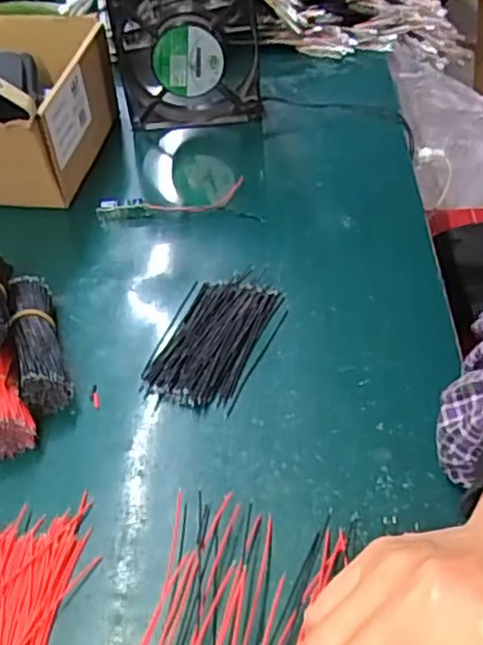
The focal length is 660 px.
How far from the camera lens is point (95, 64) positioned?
1.900ft

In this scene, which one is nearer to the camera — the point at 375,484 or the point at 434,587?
the point at 434,587

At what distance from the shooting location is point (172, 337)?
426 millimetres

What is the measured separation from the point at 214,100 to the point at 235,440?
374 millimetres

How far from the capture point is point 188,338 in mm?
420

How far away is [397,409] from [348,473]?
0.052m

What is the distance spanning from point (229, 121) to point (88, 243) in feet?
0.618

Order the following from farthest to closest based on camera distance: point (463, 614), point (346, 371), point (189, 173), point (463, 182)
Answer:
point (463, 182) → point (189, 173) → point (346, 371) → point (463, 614)

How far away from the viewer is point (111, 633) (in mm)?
298

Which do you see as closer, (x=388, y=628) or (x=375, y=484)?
(x=388, y=628)

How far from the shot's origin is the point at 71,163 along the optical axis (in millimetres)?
550

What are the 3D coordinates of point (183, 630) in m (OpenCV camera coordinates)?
(-0.026, 0.138, 0.287)

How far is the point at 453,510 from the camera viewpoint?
1.077ft

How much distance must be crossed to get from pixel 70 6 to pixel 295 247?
46.4 cm

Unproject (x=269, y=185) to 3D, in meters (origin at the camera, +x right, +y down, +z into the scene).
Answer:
(0.022, -0.109, 0.545)

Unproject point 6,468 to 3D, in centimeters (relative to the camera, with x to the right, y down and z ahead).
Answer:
(-13.5, 8.4, 37.0)

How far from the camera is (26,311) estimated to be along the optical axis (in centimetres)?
41.7

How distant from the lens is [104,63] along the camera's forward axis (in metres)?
0.602

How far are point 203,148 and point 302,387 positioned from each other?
1.032 ft

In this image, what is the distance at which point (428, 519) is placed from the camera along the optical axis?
327 mm

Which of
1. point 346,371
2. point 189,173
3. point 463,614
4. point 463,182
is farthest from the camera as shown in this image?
point 463,182

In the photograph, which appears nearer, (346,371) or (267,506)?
(267,506)

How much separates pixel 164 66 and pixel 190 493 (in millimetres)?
385
